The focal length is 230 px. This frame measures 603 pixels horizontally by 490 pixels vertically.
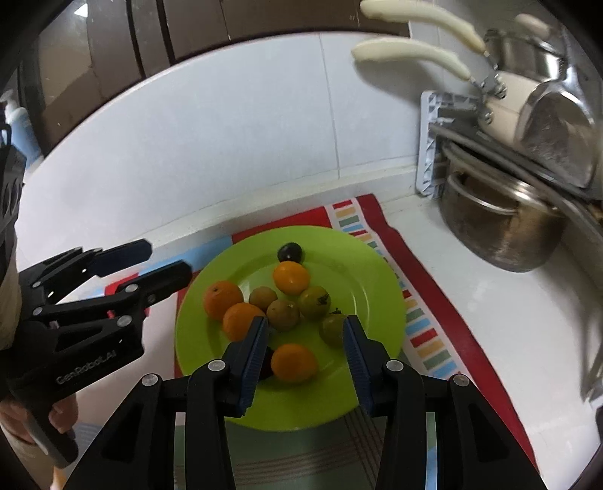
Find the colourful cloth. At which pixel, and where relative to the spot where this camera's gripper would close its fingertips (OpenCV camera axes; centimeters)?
(426,328), offset (10.9, 2.6, 5.4)

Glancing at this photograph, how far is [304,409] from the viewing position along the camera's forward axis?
142mm

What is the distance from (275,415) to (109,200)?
312 mm

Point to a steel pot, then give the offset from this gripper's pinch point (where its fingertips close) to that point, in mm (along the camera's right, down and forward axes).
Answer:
(501, 222), offset (203, -75, 45)

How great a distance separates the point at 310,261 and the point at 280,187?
107 millimetres

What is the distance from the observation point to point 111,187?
0.21 meters

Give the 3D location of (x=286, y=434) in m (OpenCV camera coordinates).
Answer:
(-0.014, 0.135, 0.141)

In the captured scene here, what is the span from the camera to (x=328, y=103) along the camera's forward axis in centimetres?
22.7

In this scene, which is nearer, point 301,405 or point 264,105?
point 301,405

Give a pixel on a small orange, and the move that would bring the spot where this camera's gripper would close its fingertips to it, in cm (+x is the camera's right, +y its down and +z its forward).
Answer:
(294, 363), offset (-0.9, 3.6, 2.2)

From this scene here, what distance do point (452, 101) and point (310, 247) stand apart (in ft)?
0.91

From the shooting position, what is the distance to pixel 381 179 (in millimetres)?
300

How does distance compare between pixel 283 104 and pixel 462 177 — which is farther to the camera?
pixel 283 104

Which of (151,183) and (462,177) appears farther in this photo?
(151,183)

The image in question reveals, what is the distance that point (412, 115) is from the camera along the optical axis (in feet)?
0.84

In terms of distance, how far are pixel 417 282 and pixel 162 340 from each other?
285mm

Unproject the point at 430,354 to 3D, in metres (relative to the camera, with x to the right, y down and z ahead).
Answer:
(0.108, 0.081, 0.166)

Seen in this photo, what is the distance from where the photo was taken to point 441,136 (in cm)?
22.3

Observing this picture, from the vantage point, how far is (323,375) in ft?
0.54

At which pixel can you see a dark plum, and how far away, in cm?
(289, 251), 24.0 cm

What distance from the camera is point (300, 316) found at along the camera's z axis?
0.20 metres

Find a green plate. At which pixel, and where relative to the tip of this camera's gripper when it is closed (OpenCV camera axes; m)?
(358, 264), offset (0.053, -0.032, 0.101)
